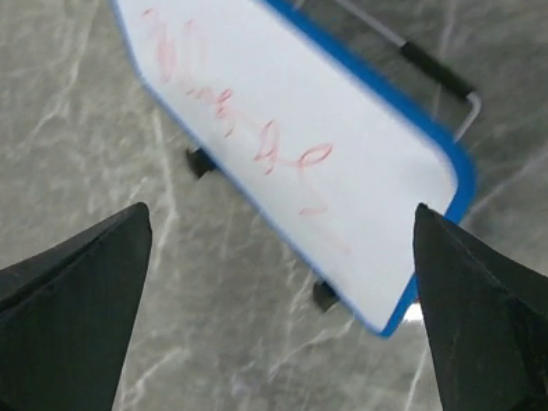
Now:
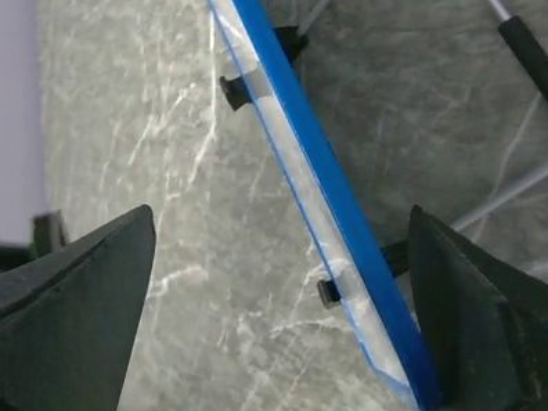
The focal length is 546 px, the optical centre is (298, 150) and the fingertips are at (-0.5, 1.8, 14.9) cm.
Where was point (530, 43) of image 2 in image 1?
[423, 56]
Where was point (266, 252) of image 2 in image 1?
[248, 301]
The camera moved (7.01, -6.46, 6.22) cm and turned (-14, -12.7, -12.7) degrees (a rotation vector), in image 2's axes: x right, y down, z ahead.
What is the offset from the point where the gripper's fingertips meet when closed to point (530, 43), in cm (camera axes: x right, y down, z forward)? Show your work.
Same point in image 1: (423, 56)
Lens distortion: small
Corrected for the turn = (423, 56) rotated by (14, 12.7, 12.7) degrees = (612, -54)
Disparity in y = -54 - 43 = -97 px
Pixels from centre = -54 - 150 = -204 px
Depth = (focal length * move down - pixels from centre * move ahead) / disparity = (546 * (-6.46) - (-204) * 6.22) / (-97) = (-3527.16 - (-1268.88)) / (-97) = -2258.28 / (-97) = 23.3 cm
Right of the camera = (x - centre x) * depth / focal length = (530 - 298) * 23.3 / 546 = 9.9 cm
Down from the camera = (y - centre y) * depth / focal length = (43 - 150) * 23.3 / 546 = -4.6 cm
From the fingertips = (right, down, depth) - fingertips = (9.9, -4.6, 23.3) - (-0.5, 1.8, 14.9) = (10.4, -6.4, 8.4) cm
Between the fingers? no
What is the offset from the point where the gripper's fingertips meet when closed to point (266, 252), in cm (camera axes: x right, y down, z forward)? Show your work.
Same point in image 1: (248, 301)
Lens distortion: small
Corrected for the turn = (248, 301) rotated by (14, 12.7, 12.7) degrees = (352, 164)
Disparity in y = 164 - 252 = -88 px
Pixels from centre = 164 - 150 = 14 px
Depth = (focal length * move down - pixels from centre * move ahead) / disparity = (546 * (-6.46) - 14 * 6.22) / (-88) = (-3527.16 - 87.08) / (-88) = -3614.24 / (-88) = 41.1 cm
Right of the camera = (x - centre x) * depth / focal length = (266 - 298) * 41.1 / 546 = -2.4 cm
Down from the camera = (y - centre y) * depth / focal length = (252 - 150) * 41.1 / 546 = 7.7 cm
From the fingertips = (right, down, depth) - fingertips = (-2.4, 7.7, 41.1) - (-0.5, 1.8, 14.9) = (-1.9, 5.9, 26.2) cm
Between the fingers? no
